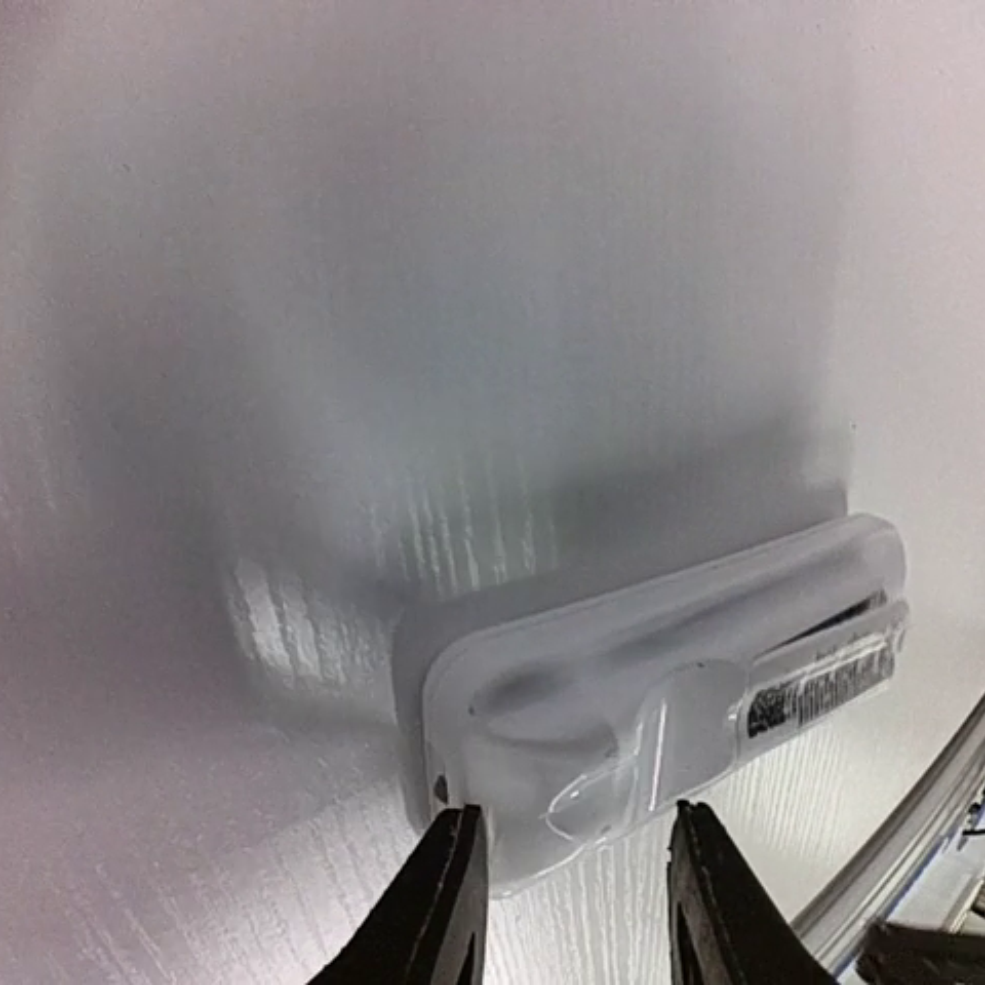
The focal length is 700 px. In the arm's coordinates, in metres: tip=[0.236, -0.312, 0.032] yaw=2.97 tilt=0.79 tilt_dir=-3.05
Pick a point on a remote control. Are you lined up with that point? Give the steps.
Remote control: pixel (657, 657)
Where the gripper would land if lowered straight down: (546, 823)
Offset right in the picture ≈ 0.026 m
Offset up in the picture ≈ 0.019 m
Picture right, in the arm's axes = (cos(yaw), sin(yaw)) = (cos(2.97), sin(2.97)) = (-0.985, 0.171)
Picture up, in the arm's axes = (-sin(yaw), cos(yaw)) = (-0.171, -0.985)
Move = offset right × picture right + offset up × picture up = 0.026 × (-0.985, 0.171) + 0.019 × (-0.171, -0.985) = (-0.029, -0.014) m
Goal = tip + move = (0.236, -0.312) + (-0.029, -0.014) = (0.207, -0.326) m
Length of the move = √((-0.029)² + (-0.014)²) = 0.032 m
Lined up (within 0.02 m)? 0.032 ≥ 0.02, so no
